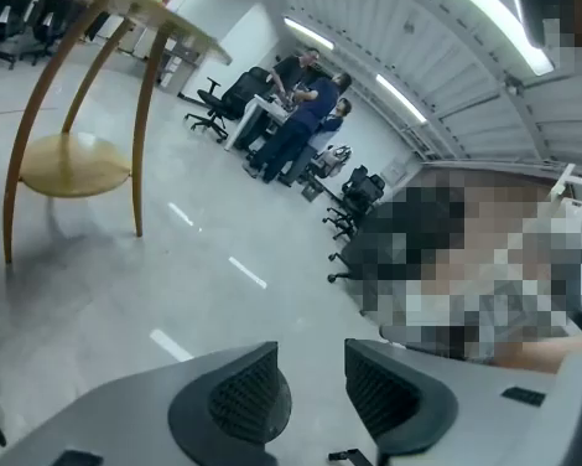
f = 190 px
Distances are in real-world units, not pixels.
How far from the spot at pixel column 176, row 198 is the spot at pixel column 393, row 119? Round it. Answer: My estimate is 5.2 meters.
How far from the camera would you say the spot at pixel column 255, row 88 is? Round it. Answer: Maybe 2.2 meters.
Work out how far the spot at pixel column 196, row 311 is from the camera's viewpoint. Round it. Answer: Estimated at 0.6 meters.
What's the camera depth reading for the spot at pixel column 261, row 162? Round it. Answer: About 2.1 meters from the camera.
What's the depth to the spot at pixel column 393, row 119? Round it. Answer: Around 4.1 meters.
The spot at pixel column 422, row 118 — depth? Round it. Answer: I'd say 2.7 meters.
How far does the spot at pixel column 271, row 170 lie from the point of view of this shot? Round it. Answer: Roughly 2.2 meters.
